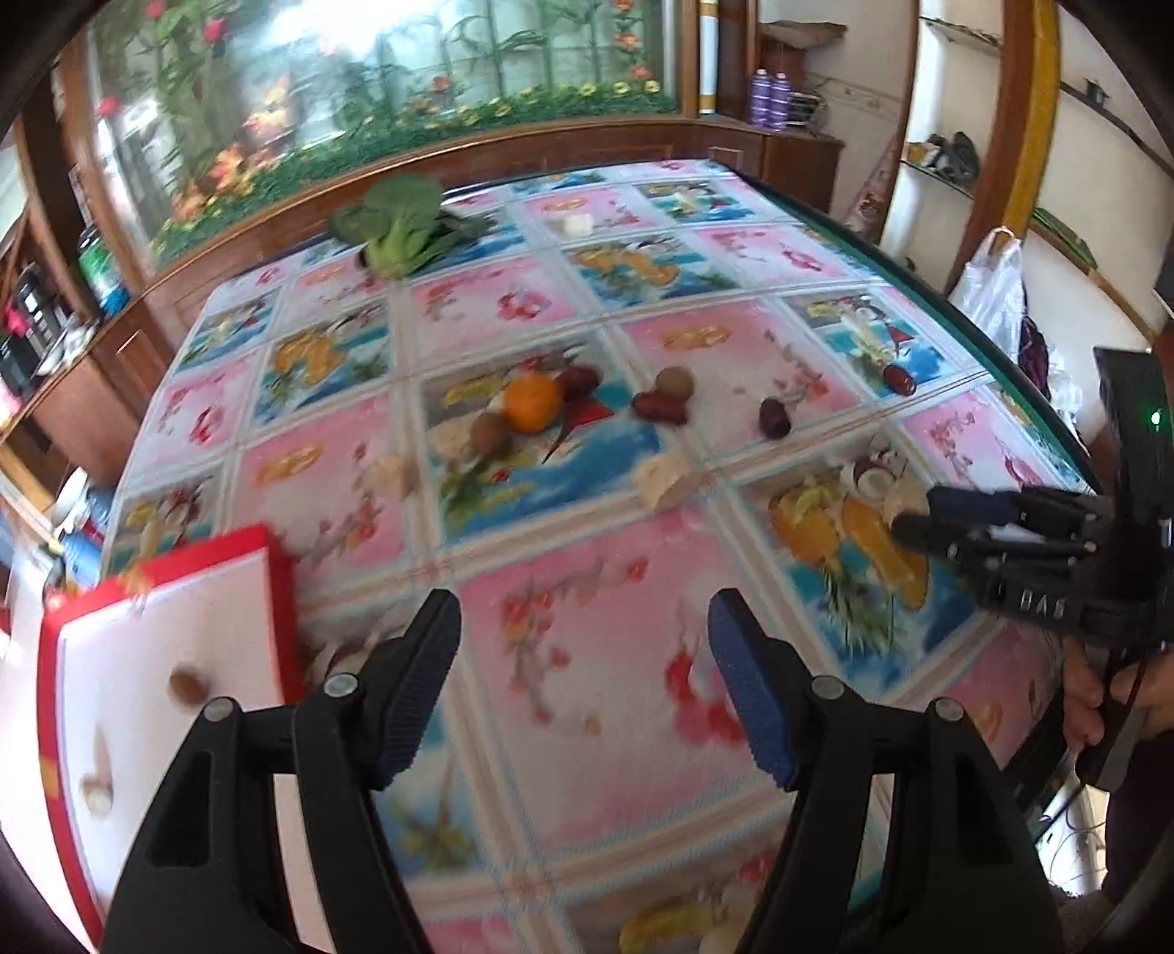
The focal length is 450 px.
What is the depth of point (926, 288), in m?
0.341
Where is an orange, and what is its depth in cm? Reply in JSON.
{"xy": [532, 398], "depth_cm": 23.2}
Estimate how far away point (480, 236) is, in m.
0.423
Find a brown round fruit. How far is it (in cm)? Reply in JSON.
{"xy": [491, 439], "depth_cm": 22.8}
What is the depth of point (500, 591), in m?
0.195
